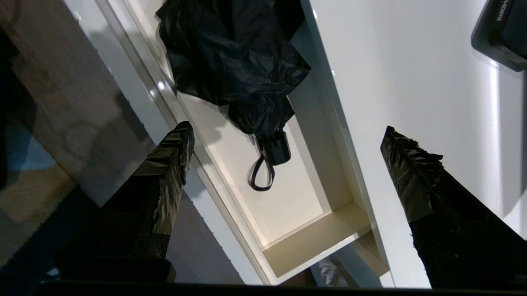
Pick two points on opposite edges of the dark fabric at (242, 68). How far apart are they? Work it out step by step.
True span ≈ 15.3 cm
Edges: (171, 68), (310, 68)
Apparent span = 310 - 171 = 139 px
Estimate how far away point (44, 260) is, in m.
0.616
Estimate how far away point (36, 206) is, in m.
0.581
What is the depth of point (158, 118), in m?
0.227
